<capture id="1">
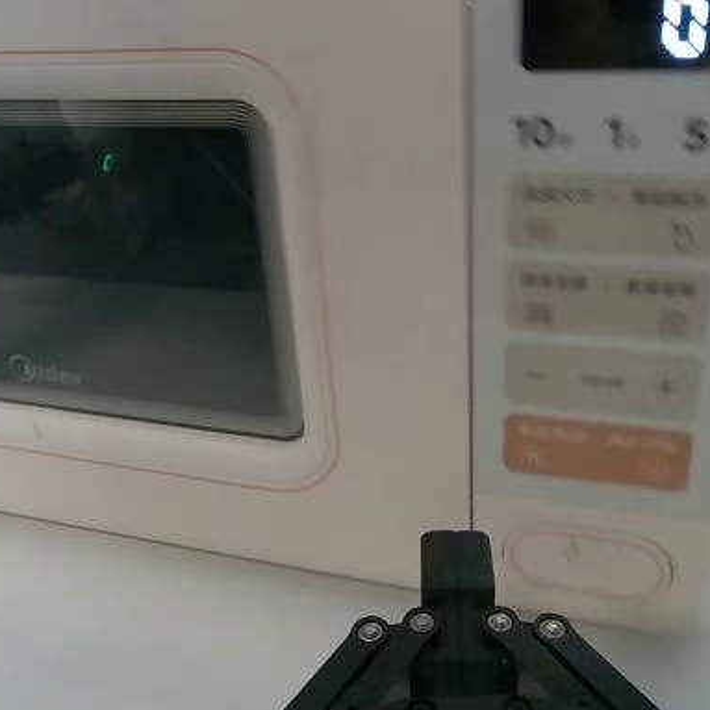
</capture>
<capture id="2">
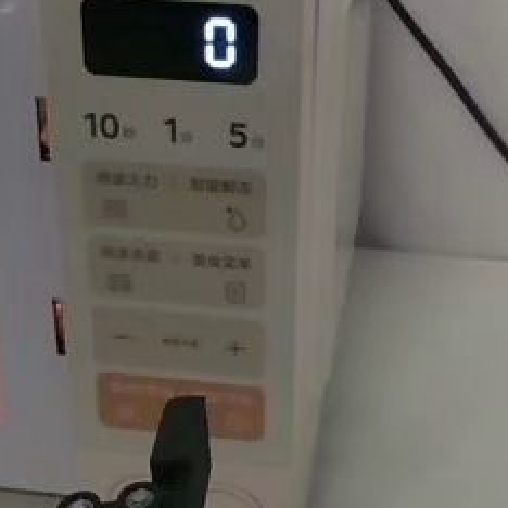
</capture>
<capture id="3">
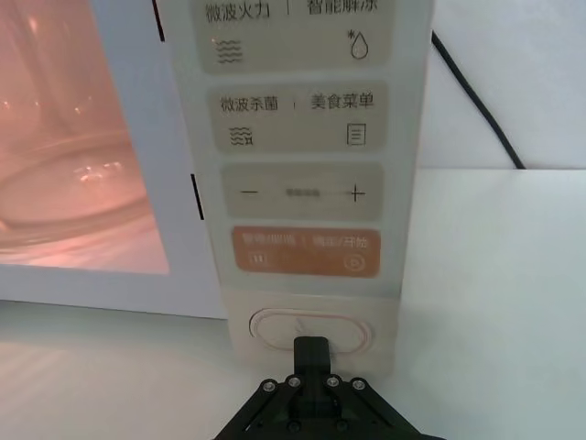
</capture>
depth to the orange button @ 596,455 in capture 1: 9 in
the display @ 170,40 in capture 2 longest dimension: 2 in
